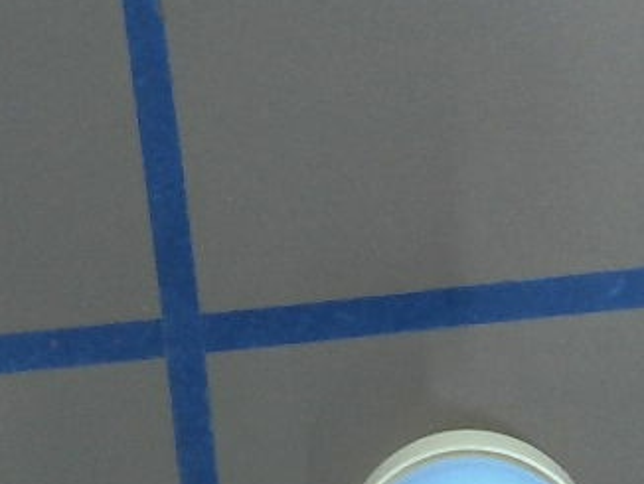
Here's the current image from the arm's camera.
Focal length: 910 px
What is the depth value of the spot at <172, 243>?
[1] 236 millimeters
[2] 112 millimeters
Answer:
[1]
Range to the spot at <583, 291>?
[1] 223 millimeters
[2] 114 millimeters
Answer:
[1]
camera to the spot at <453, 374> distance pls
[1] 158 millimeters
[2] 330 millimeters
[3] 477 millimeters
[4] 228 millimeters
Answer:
[4]
